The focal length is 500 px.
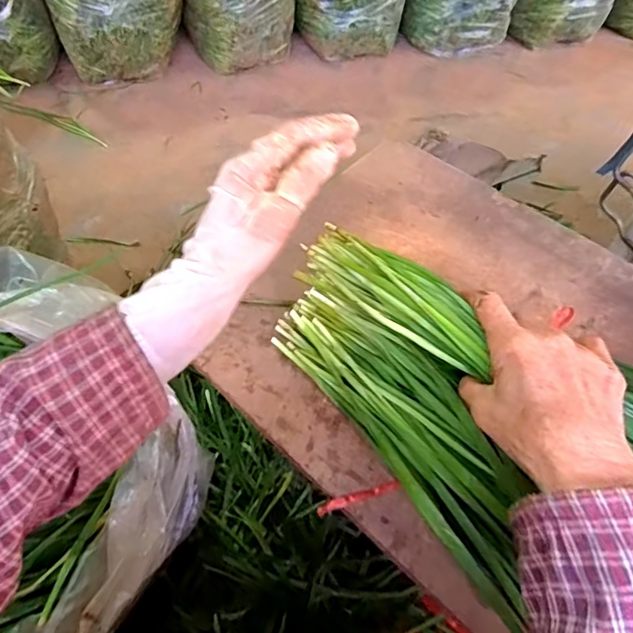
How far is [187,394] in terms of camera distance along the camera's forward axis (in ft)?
2.435

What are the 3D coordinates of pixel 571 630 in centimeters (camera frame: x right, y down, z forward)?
(11.4, 14.0, 26.7)

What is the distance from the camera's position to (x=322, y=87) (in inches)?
52.23

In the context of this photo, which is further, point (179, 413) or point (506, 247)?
point (506, 247)

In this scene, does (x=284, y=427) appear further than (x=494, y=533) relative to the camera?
Yes

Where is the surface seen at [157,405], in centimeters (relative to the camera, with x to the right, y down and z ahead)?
(-9.9, 5.3, 31.0)

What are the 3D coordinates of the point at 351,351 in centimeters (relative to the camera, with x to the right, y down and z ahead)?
(2.6, 2.7, 42.9)

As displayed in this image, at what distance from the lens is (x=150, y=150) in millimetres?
1088

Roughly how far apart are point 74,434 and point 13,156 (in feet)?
1.854

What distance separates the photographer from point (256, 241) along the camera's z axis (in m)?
0.288

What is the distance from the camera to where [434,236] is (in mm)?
581

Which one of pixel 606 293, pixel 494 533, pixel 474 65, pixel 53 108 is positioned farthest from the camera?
pixel 474 65

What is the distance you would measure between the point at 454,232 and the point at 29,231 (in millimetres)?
580

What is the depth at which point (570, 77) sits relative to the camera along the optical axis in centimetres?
141.9

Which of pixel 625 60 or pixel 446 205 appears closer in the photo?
pixel 446 205

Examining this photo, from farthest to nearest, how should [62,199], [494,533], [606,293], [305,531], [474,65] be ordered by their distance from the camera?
[474,65] > [62,199] > [305,531] > [606,293] > [494,533]

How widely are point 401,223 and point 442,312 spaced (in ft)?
0.825

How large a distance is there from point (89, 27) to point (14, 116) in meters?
0.291

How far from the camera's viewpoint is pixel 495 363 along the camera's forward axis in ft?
1.103

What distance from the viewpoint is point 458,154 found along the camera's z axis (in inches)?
39.70

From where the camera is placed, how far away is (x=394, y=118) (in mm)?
1303

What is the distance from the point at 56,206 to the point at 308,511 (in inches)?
29.22

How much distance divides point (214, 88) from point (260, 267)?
3.816ft
